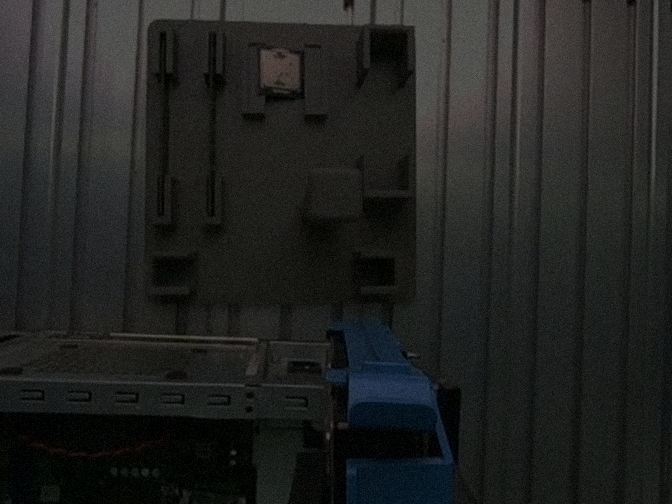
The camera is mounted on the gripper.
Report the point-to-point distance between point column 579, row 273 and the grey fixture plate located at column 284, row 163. 25.7 centimeters.
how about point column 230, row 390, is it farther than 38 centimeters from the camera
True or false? False.
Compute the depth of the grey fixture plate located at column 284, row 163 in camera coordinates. 46.5 centimeters.
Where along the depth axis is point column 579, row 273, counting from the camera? 49.3 centimeters.
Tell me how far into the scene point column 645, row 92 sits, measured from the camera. 50.1 centimeters.
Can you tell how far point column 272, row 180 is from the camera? 46.3 centimeters.
